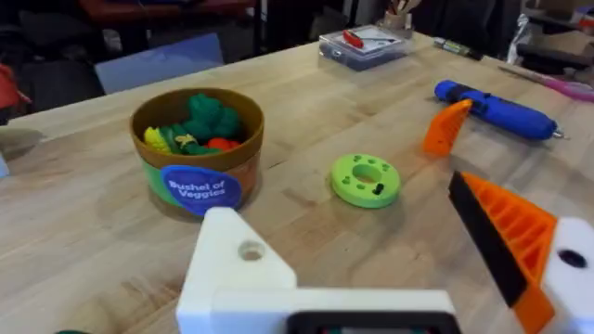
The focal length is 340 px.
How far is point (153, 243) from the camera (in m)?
0.34
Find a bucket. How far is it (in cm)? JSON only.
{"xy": [197, 182], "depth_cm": 32.4}
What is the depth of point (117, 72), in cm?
133.3
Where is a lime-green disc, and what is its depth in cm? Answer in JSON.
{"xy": [366, 179], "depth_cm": 44.7}
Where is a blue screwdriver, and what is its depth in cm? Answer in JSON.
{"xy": [514, 117], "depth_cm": 56.0}
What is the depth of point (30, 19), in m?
1.79
